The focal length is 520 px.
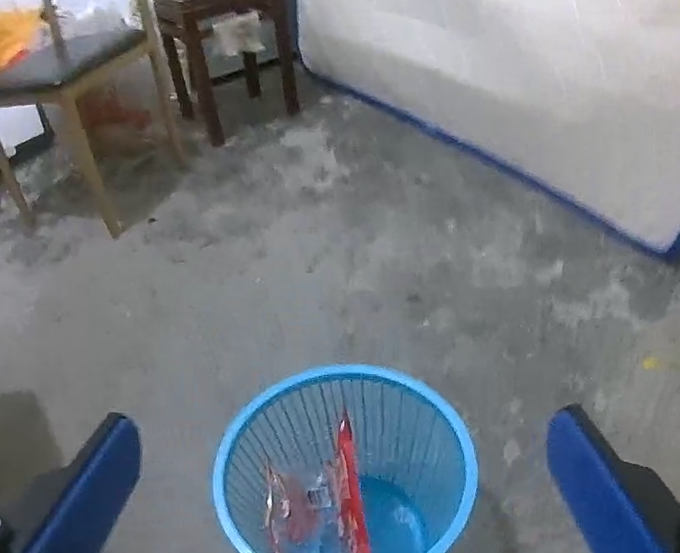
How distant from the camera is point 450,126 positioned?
4.204 ft

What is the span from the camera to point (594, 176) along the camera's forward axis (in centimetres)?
98.0

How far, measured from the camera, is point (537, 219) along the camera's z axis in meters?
1.051

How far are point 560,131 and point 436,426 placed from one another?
770mm

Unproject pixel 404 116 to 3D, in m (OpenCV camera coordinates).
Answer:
(0.183, -0.456, 1.419)

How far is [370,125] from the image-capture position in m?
1.428

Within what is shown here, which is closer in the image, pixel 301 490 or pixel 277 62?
pixel 301 490

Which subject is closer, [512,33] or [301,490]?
[301,490]

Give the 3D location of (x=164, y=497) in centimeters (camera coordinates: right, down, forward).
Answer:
(-25.2, 31.8, 66.7)

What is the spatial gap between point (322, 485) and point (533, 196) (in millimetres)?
829

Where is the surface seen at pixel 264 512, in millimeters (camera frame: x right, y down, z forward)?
(-80, 249, 506)

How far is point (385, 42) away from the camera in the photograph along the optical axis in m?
1.340

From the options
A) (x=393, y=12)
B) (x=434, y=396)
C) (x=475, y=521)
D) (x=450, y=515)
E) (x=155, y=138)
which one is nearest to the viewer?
(x=450, y=515)

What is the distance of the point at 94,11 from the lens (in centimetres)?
135.3

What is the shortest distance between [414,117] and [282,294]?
27.81 inches

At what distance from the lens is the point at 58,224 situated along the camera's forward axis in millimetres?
1235

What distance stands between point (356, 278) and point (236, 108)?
934 mm

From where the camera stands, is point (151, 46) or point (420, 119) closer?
point (151, 46)

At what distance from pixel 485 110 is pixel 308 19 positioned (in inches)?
31.55

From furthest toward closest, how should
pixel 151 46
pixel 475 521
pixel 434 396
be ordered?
pixel 151 46
pixel 475 521
pixel 434 396

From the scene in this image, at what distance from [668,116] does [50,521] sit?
1.009 m

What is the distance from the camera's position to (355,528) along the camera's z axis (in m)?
0.447

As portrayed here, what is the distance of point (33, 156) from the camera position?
5.224ft
